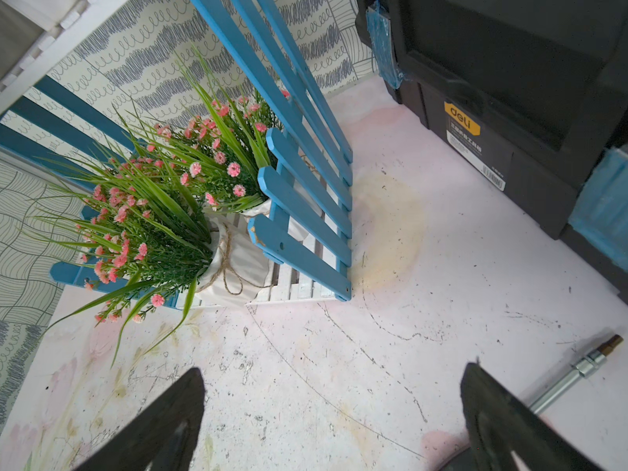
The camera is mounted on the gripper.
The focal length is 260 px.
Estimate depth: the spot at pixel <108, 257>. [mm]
250 mm
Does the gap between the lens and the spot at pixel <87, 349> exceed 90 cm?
No
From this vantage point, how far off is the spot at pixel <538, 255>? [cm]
23.1 cm
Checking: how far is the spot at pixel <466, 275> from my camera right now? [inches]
10.0 in
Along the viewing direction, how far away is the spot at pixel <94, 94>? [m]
0.524 m
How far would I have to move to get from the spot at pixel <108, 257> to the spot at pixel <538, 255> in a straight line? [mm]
392 mm
